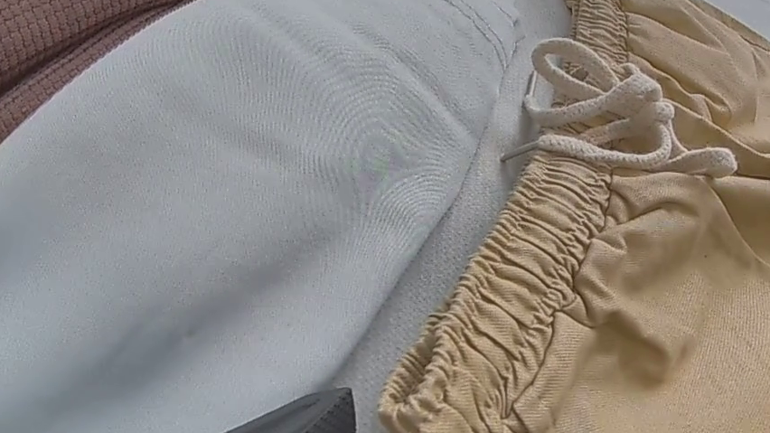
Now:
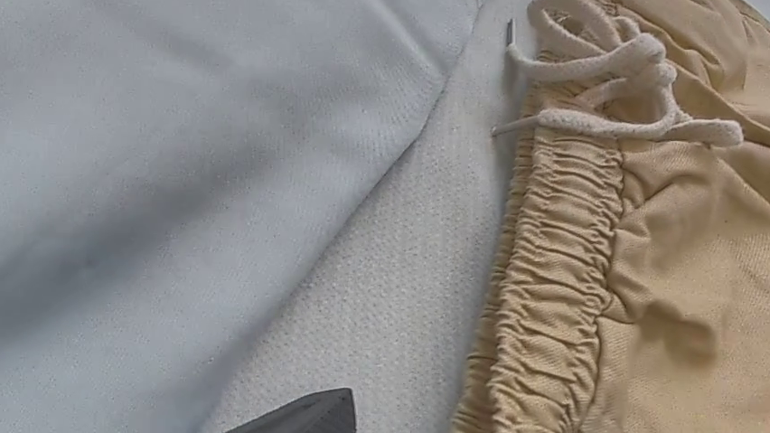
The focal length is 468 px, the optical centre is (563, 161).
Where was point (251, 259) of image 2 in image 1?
[324, 320]
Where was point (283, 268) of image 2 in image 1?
[350, 324]
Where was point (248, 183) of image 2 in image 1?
[318, 256]
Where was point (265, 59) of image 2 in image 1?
[325, 146]
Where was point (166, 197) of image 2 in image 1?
[252, 273]
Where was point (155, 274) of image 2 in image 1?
[246, 337]
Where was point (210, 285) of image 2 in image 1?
[291, 343]
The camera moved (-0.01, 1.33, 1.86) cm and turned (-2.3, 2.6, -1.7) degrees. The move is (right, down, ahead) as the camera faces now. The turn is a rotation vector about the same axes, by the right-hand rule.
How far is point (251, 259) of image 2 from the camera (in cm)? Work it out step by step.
Same point in image 1: (324, 320)
Lens distortion: too large to triangulate
Estimated depth ≈ 8.8 cm
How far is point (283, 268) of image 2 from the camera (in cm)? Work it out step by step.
Same point in image 1: (350, 324)
Lens distortion: too large to triangulate
Estimated depth ≈ 9.4 cm
